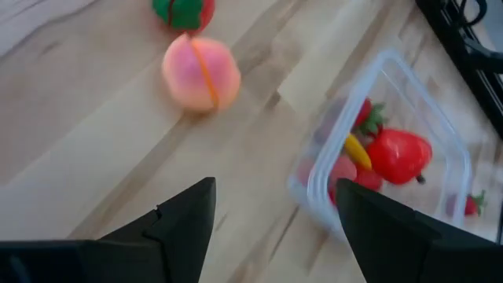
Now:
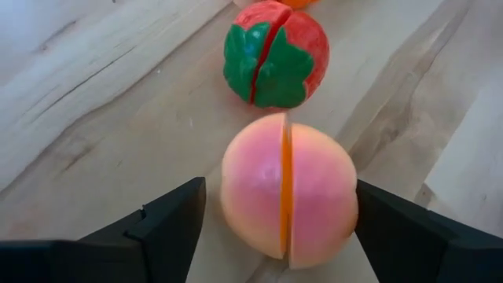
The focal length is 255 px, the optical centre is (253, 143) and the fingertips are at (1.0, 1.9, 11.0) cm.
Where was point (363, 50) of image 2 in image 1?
[243, 7]
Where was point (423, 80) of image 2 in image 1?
[279, 33]
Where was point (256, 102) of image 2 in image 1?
[172, 24]
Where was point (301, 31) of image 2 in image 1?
out of view
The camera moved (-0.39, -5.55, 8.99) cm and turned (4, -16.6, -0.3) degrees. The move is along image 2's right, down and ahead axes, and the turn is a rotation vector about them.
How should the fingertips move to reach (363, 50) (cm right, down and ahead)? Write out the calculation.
Match in image 1: (243, 7)
Lens distortion: small
Without the rotation = (243, 7) rotated by (-4, 16.6, 0.3) degrees = (318, 26)
Disparity in x = 318 − 363 = -45 px
Pixels from centre = 318 − 253 = 65 px
Depth = (focal length × move right − pixels from centre × move ahead) / disparity = (255 × (-0.39) − 65 × 8.99) / (-45) = (-99.45 − 584.35) / (-45) = -683.8 / (-45) = 15.2 cm
Right of the camera = (x − centre x) × depth / focal length = (363 − 253) × 15.2 / 255 = 6.6 cm
Down from the camera = (y − centre y) × depth / focal length = (50 − 143) × 15.2 / 255 = -5.5 cm
Offset = (right, down, depth) − fingertips = (6.6, -5.5, 15.2) − (1.0, 1.9, 11.0) = (5.6, -7.4, 4.2) cm
Is that point where the fingertips would close? no
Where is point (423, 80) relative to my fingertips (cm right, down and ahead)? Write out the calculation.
Match in image 1: (279, 33)
Lens distortion: small
Without the rotation = (279, 33) rotated by (-4, 16.6, 0.3) degrees = (357, 47)
Disparity in x = 357 − 423 = -66 px
Pixels from centre = 357 − 253 = 104 px
Depth = (focal length × move right − pixels from centre × move ahead) / disparity = (255 × (-0.39) − 104 × 8.99) / (-66) = (-99.45 − 934.96) / (-66) = -1034.41 / (-66) = 15.7 cm
Right of the camera = (x − centre x) × depth / focal length = (423 − 253) × 15.7 / 255 = 10.5 cm
Down from the camera = (y − centre y) × depth / focal length = (80 − 143) × 15.7 / 255 = -3.9 cm
Offset = (right, down, depth) − fingertips = (10.5, -3.9, 15.7) − (1.0, 1.9, 11.0) = (9.5, -5.8, 4.7) cm
Is that point where the fingertips would close? no
